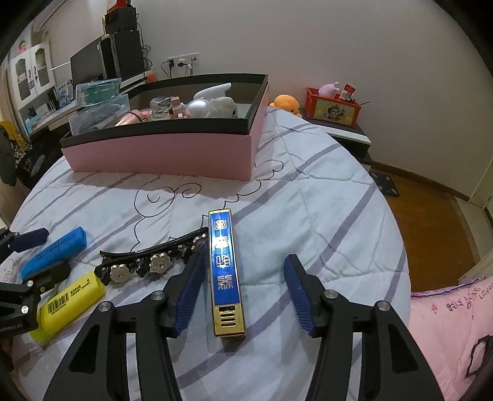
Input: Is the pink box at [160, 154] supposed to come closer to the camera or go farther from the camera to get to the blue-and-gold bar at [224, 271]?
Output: closer
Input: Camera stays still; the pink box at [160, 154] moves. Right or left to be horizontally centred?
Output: right
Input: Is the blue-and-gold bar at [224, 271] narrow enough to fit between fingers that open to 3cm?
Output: yep
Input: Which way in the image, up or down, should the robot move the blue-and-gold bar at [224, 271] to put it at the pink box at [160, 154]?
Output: up
